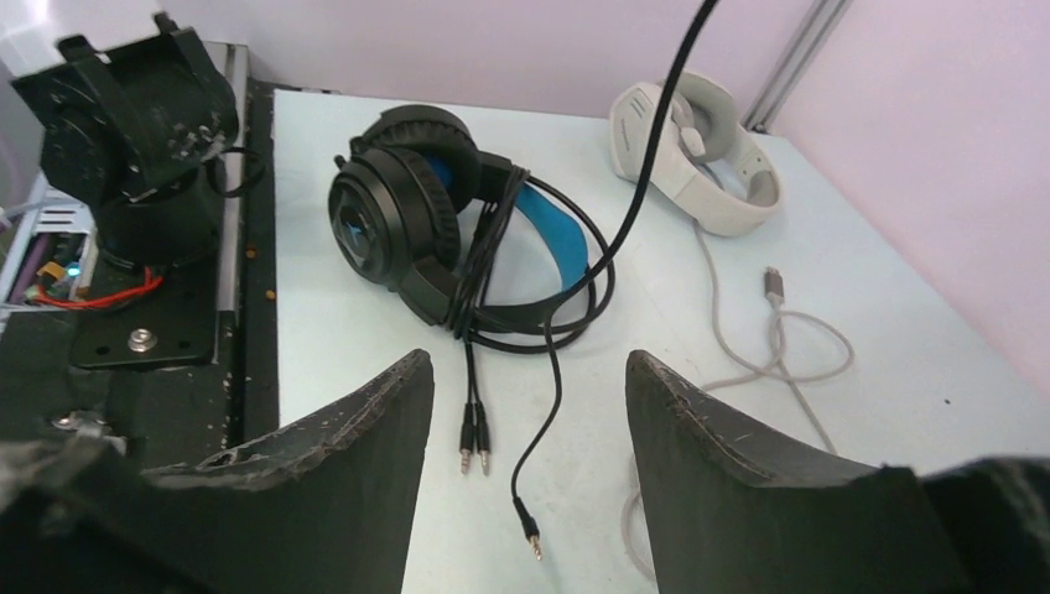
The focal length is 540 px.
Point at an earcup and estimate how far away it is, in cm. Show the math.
Position in the image: (438, 203)
Opposite edges: (409, 151), (457, 260)
Apparent size = √((457 − 409)² + (260 − 151)²) = 119 px
True size ≈ 7.9 cm
Depth = focal length × true size ÷ apparent size = 540 × 7.9 ÷ 119 = 35.8 cm
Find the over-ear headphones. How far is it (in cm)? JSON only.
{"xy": [417, 170], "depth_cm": 34.9}
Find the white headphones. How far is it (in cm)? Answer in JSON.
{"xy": [712, 111], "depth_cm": 60.4}
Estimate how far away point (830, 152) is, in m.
0.746
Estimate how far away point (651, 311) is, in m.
0.464
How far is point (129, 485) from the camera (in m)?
0.041
